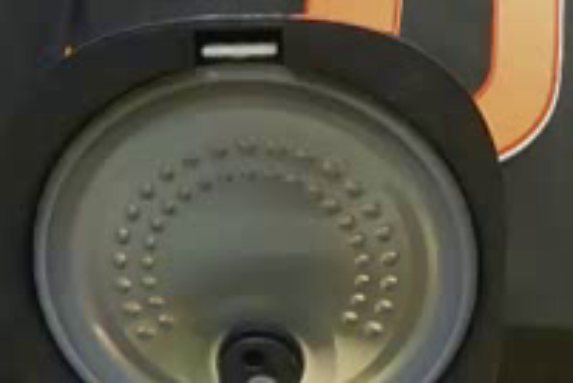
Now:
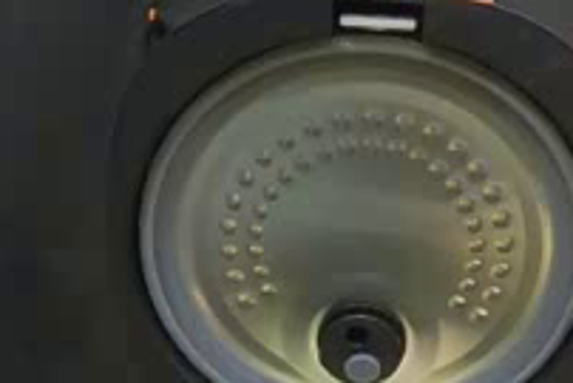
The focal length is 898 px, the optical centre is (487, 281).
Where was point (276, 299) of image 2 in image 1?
[174, 328]
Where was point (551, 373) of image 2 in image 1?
[449, 381]
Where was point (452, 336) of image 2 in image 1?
[349, 352]
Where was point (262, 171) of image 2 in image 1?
[146, 204]
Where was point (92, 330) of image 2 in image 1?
[36, 367]
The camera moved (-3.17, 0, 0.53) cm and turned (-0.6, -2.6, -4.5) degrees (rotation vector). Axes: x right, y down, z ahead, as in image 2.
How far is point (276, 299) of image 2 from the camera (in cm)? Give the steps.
In image 1: (174, 328)
Lens distortion: too large to triangulate
Depth by eye ≈ 40.3 cm
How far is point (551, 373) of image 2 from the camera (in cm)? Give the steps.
In image 1: (449, 381)
Lens distortion: too large to triangulate
Depth by eye ≈ 41.2 cm
